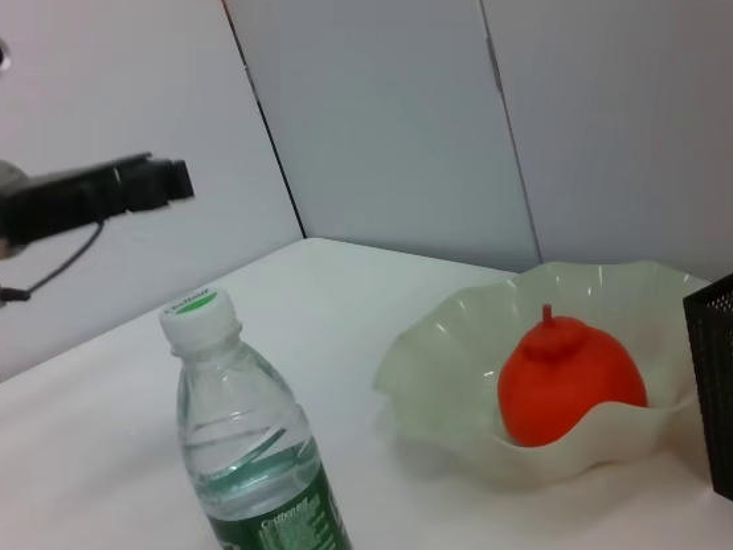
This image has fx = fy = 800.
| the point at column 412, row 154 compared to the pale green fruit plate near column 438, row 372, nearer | The pale green fruit plate near column 438, row 372 |
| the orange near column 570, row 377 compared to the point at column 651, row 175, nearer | The orange near column 570, row 377 |
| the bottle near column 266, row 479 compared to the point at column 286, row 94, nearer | The bottle near column 266, row 479 |
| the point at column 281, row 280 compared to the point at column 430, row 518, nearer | The point at column 430, row 518 |
